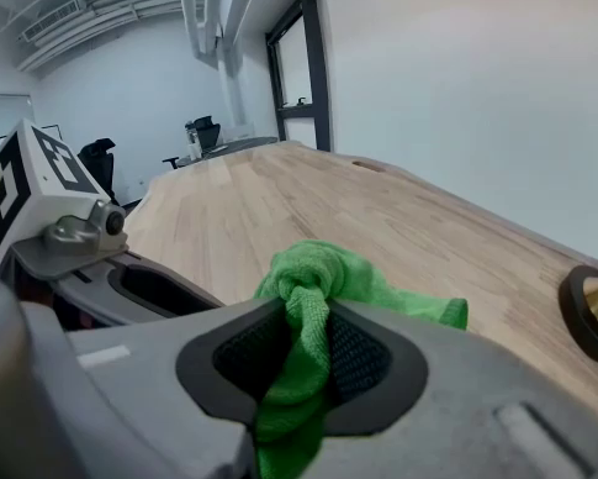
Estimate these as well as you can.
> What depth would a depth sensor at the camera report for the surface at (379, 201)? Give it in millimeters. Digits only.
321
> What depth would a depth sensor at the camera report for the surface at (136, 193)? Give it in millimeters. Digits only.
2395
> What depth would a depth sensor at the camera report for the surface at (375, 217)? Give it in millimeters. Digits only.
286
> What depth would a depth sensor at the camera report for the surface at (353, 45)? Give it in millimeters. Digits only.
630
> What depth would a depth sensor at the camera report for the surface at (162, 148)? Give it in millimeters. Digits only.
2179
